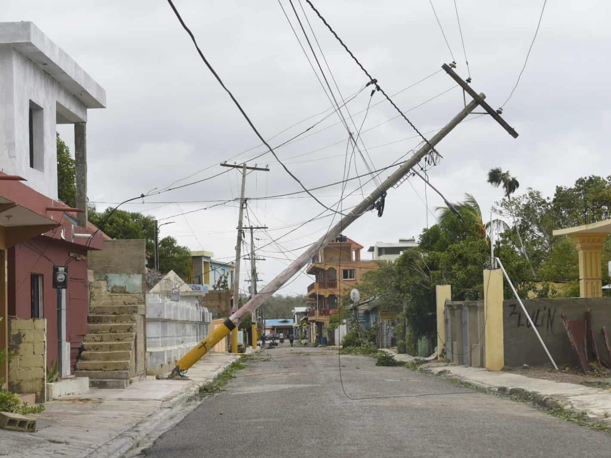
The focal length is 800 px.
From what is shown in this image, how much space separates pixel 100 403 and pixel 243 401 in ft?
9.72

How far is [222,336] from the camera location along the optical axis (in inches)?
1001

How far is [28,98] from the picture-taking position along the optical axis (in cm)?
1824

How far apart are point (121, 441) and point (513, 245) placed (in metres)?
27.1

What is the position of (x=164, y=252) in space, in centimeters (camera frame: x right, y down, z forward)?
(-1108, 185, 6326)

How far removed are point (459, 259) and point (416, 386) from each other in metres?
14.1

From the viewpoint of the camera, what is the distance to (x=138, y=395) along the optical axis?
18.4 meters

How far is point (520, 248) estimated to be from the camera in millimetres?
42431

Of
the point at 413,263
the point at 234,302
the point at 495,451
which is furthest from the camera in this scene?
the point at 234,302

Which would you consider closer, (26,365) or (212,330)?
(26,365)

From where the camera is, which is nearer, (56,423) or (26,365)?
(56,423)

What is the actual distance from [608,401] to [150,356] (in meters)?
15.0

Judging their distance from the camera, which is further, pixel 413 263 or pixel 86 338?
pixel 413 263

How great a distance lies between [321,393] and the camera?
58.3 feet

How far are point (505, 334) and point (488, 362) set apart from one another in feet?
3.24

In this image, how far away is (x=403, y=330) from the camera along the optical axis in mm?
43216

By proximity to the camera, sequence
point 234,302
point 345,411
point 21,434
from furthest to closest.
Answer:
1. point 234,302
2. point 345,411
3. point 21,434

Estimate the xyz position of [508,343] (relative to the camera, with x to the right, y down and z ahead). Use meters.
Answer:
(6.21, 3.52, 24.54)

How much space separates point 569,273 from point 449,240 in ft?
19.9

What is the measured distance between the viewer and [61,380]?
18581 millimetres

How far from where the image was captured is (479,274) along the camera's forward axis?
3287 cm

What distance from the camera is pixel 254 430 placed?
465 inches

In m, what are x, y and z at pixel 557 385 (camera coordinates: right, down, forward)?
(5.72, 3.56, 18.26)
